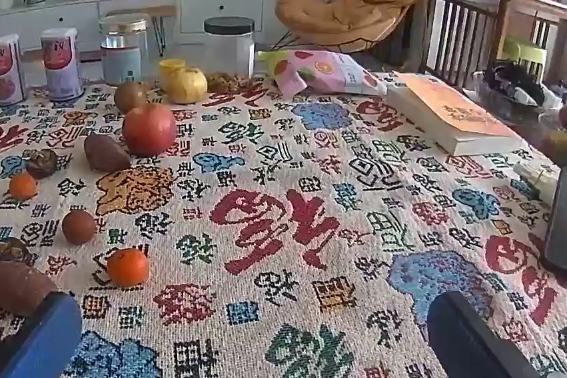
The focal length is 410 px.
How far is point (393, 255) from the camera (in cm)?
35.1
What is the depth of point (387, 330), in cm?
28.1
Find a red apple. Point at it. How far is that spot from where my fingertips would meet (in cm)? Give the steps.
Where the fingertips would meet: at (255, 290), depth ≈ 12.9 cm
Red apple: at (147, 125), depth ≈ 46.7 cm
Ahead = object depth - fingertip depth = 46.7 - 12.9 = 33.8 cm
Right of the fingertips ≈ -12.3 cm
Down from the fingertips ≈ -9.7 cm
Straight-line distance = √(ahead² + right² + down²) = √(33.8² + (-12.3)² + (-9.7)²) = 37.3 cm
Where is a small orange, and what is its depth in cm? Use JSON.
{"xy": [129, 266], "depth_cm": 30.6}
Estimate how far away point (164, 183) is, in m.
0.437
